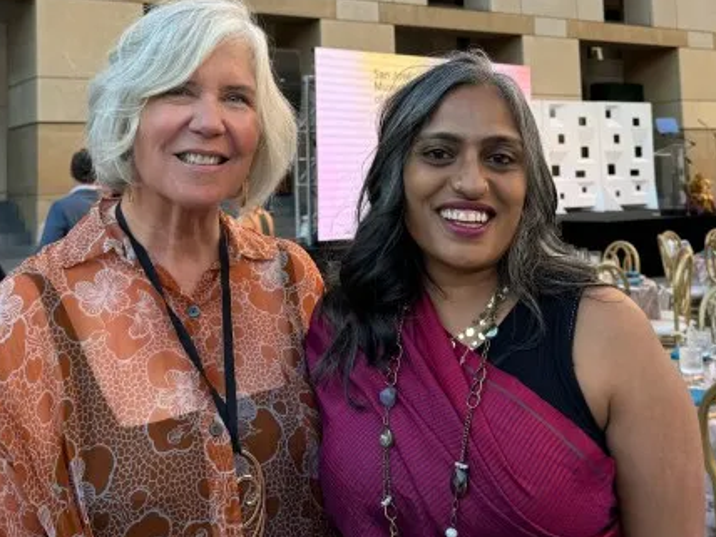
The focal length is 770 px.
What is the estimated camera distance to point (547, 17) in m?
14.9

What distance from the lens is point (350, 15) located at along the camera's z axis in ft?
42.4

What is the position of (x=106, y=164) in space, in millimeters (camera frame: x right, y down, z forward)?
(-428, -177, 1278)

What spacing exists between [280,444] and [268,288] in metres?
0.29

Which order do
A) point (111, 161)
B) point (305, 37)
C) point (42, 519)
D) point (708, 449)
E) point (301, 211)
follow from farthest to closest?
point (305, 37) → point (301, 211) → point (708, 449) → point (111, 161) → point (42, 519)

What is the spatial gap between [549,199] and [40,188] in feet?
33.6

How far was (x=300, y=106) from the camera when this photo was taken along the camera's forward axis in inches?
361

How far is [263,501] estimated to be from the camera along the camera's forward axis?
4.15 ft

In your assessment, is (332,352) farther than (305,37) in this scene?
No

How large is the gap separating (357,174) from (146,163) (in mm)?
6826

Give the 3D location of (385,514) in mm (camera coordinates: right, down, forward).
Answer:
(42, 385, 1213)

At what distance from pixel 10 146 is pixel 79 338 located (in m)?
11.5

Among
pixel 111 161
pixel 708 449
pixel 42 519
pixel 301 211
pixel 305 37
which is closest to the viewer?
pixel 42 519

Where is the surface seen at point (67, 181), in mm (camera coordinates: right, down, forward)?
(-4124, -1236, 10641)

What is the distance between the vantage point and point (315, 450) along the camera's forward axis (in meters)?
1.34

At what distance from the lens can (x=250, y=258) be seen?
1432 millimetres

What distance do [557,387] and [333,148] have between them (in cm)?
699

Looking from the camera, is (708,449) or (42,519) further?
(708,449)

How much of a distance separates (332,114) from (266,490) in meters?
7.06

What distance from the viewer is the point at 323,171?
314 inches

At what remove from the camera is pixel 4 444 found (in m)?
1.08

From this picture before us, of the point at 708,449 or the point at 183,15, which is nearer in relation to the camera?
the point at 183,15

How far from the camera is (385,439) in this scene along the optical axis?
48.0 inches
